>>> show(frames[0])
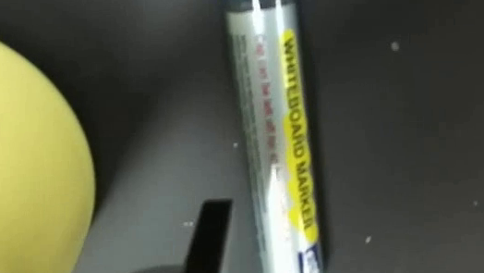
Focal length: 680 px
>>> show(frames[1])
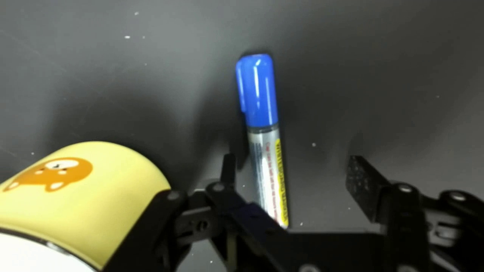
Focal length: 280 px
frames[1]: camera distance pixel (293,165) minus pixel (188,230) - 6.3 centimeters
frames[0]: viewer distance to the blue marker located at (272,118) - 17.3 centimeters
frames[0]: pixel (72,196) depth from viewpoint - 17.7 centimeters
